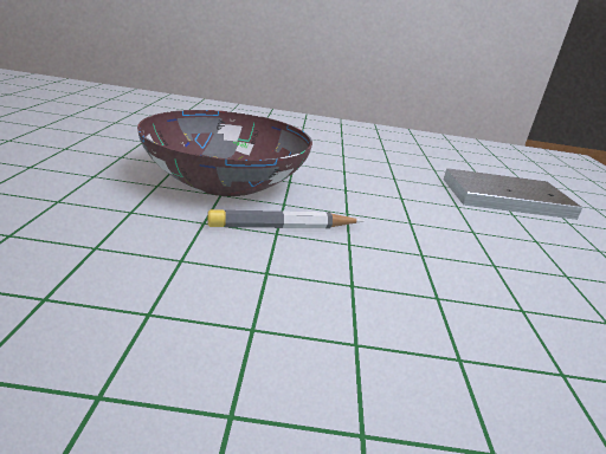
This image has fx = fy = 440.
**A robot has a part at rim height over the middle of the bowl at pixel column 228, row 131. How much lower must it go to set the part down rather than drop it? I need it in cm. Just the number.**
2.9

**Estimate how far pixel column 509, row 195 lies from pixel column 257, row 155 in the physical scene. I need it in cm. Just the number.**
19.7

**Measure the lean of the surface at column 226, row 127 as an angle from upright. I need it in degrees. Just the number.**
29

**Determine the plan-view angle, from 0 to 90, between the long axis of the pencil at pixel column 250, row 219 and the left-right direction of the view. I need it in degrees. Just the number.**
13

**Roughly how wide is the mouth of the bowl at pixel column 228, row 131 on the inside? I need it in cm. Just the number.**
11.4

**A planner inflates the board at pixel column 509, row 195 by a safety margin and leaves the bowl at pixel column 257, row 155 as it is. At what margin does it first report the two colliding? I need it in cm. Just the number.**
12.5

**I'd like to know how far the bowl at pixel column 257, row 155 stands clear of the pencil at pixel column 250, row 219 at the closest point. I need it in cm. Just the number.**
1.9

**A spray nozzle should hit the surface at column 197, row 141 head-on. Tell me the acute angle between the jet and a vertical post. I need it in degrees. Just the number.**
45

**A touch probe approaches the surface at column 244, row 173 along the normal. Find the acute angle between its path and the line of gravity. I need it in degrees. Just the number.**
66

